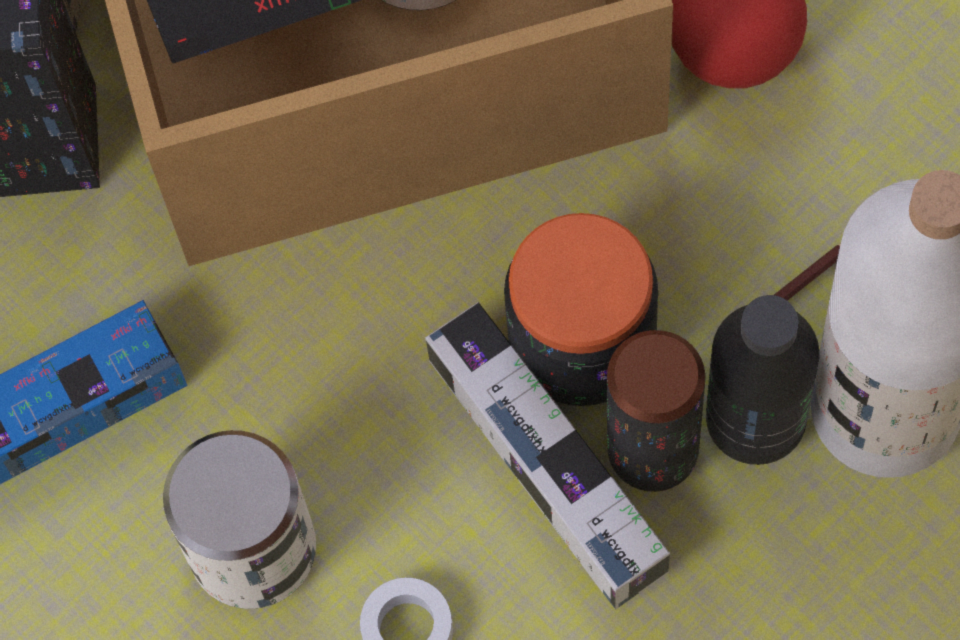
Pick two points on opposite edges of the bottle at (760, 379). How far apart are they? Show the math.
True size ≈ 5.7 cm
Edges: (709, 373), (813, 386)
Apparent size = sqrt((813 - 709)^2 + (386 - 373)^2) = 105 px
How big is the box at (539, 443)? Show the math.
True size ≈ 19.0 cm
Edges: (448, 322), (646, 586)
Apparent size = sqrt((646 - 448)^2 + (586 - 322)^2) = 330 px
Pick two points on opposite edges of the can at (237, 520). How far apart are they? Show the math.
True size ≈ 7.2 cm
Edges: (181, 549), (300, 489)
Apparent size = sqrt((300 - 181)^2 + (549 - 489)^2) = 133 px
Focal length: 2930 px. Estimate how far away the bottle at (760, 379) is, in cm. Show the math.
Distance = focal length * true size / apparent size = 2930 * 5.7 / 105 = 159.1 cm
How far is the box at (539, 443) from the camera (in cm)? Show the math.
Distance = focal length * true size / apparent size = 2930 * 19.0 / 330 = 168.7 cm
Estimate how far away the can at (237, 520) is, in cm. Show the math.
Distance = focal length * true size / apparent size = 2930 * 7.2 / 133 = 158.6 cm
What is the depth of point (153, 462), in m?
1.710
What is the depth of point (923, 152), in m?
1.758
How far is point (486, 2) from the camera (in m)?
1.802
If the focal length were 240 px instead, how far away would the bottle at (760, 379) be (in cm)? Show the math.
Distance = focal length * true size / apparent size = 240 * 5.7 / 105 = 13.0 cm
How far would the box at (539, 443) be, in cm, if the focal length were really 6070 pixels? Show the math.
Distance = focal length * true size / apparent size = 6070 * 19.0 / 330 = 349.5 cm
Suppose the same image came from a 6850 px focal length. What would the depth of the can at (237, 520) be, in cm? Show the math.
Distance = focal length * true size / apparent size = 6850 * 7.2 / 133 = 370.8 cm
